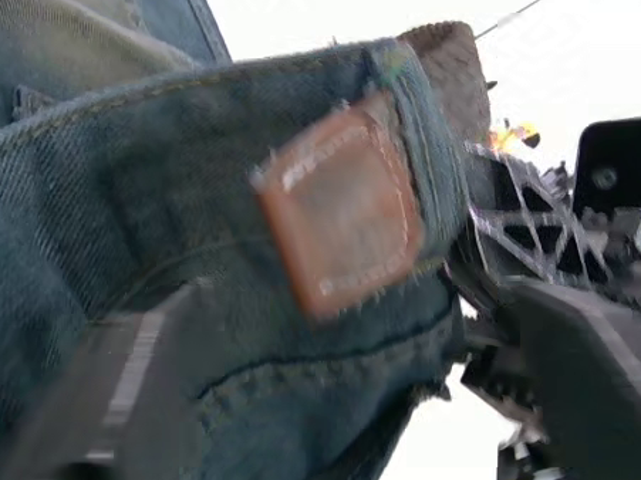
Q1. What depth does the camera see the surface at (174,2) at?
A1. 0.325 meters.

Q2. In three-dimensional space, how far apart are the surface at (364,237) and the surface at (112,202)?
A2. 0.048 meters.

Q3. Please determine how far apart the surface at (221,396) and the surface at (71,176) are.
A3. 0.052 meters.

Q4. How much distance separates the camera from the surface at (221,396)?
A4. 0.116 meters.

